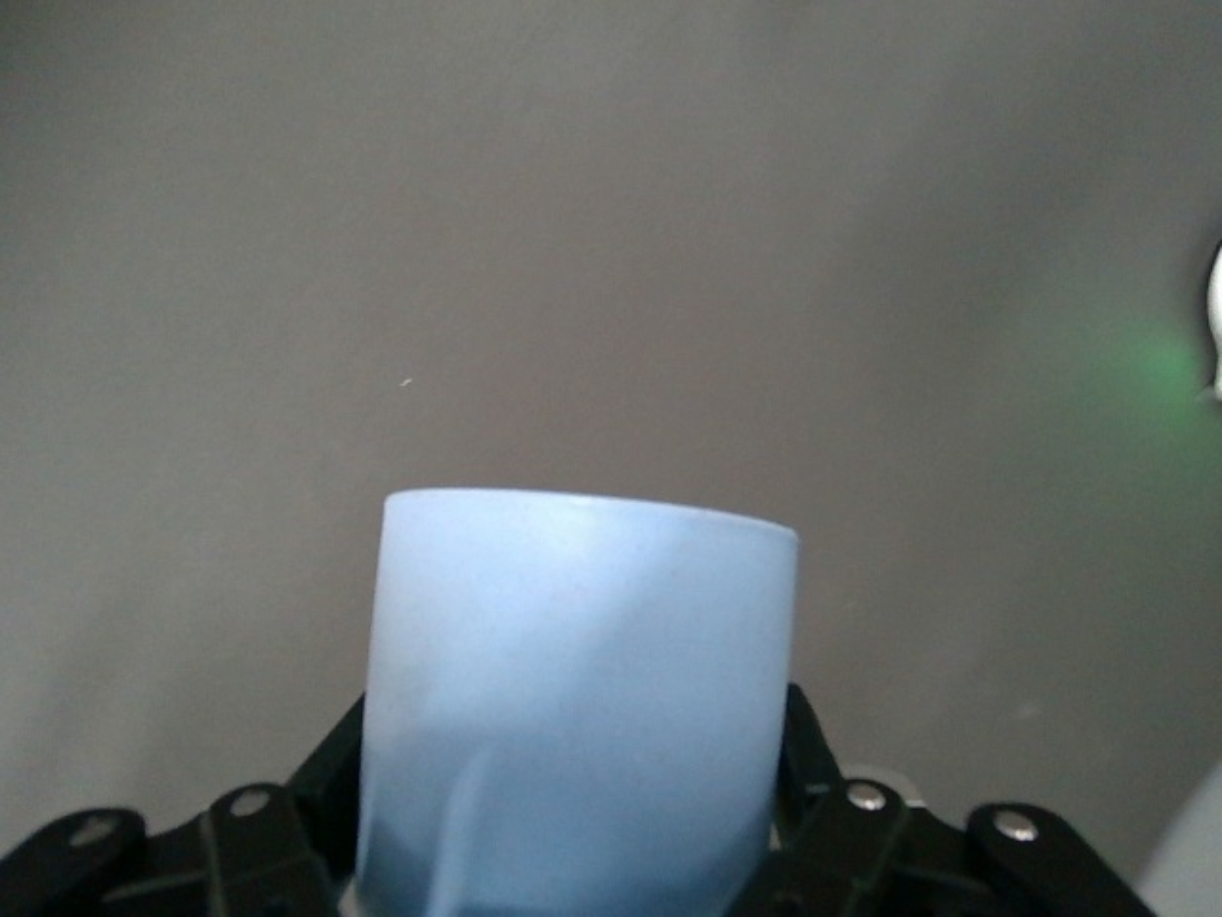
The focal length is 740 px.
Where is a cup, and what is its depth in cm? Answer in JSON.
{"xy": [579, 654], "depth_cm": 10.6}
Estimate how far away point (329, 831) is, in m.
0.12
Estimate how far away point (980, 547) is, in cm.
53.8
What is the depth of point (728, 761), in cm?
11.2
